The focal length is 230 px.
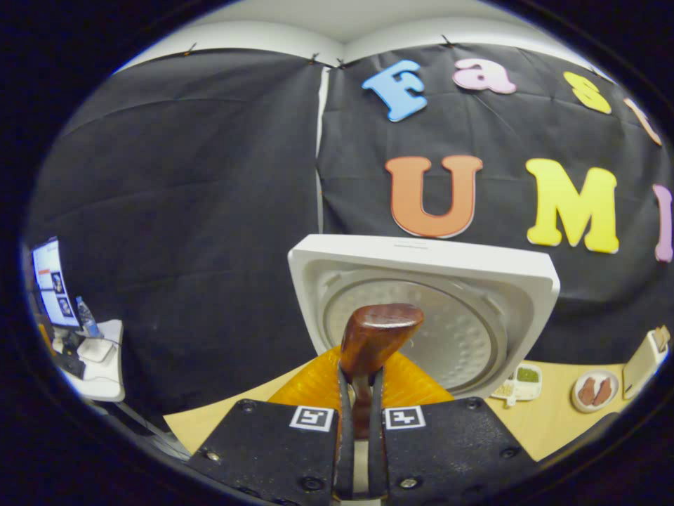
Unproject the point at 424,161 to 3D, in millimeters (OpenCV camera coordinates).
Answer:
(273, -336, 627)

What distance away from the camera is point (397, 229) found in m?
0.720

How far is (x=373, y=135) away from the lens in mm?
691

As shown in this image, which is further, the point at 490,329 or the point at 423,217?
the point at 423,217

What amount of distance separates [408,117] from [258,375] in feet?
4.757

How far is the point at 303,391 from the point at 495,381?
188 millimetres

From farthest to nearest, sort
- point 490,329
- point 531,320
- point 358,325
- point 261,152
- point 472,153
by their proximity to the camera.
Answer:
1. point 261,152
2. point 472,153
3. point 490,329
4. point 531,320
5. point 358,325

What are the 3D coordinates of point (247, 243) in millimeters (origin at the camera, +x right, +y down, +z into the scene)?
(-352, -43, 834)

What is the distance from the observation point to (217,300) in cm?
90.2

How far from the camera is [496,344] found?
0.133 m

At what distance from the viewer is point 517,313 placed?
0.117 m

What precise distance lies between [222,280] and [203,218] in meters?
0.313

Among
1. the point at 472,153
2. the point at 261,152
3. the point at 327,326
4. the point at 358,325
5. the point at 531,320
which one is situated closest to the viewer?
the point at 358,325

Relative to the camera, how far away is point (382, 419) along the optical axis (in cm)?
5.9

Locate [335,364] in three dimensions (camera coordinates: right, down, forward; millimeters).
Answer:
(-2, 70, 111)

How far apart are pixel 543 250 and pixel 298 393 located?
0.719 m

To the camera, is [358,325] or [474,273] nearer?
[358,325]

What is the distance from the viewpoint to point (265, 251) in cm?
82.2

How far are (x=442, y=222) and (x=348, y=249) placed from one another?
1.881ft

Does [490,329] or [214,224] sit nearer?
[490,329]

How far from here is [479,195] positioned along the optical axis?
0.558 metres

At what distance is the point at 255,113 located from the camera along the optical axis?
751 millimetres

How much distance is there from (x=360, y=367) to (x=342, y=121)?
87.7 centimetres
